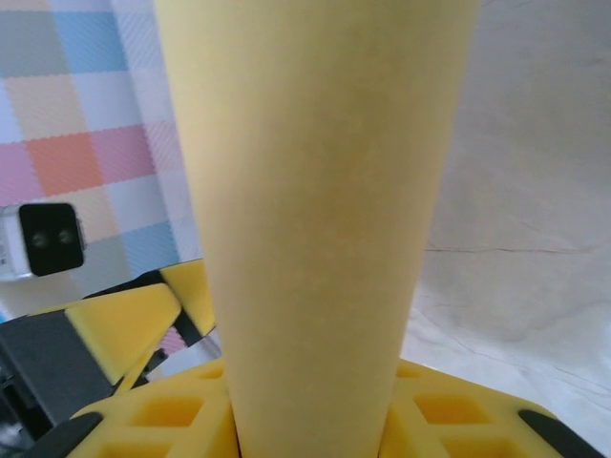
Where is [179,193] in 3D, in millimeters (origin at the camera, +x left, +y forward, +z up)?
(170, 525, 52)

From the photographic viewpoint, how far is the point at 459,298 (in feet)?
0.569

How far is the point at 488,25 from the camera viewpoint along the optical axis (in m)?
0.128

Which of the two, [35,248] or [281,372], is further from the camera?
[35,248]

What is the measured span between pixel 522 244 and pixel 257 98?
0.450ft

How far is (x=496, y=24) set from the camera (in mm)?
126

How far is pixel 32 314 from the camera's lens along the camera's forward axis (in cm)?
14.8

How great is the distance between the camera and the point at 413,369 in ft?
0.256

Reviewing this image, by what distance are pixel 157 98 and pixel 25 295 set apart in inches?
13.46

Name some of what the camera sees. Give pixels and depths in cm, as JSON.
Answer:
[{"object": "sheet", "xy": [315, 191], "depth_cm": 4.1}]

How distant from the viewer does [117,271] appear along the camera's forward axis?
646 millimetres

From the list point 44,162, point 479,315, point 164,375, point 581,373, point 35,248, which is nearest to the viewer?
point 581,373

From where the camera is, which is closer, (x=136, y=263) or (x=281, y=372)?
(x=281, y=372)

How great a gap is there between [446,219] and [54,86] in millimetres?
614

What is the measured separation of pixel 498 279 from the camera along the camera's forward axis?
154 mm

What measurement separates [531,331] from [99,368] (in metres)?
0.170

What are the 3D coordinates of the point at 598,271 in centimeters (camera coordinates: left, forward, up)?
(-9.8, 12.3, -1.4)

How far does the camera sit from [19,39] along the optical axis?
52.1cm
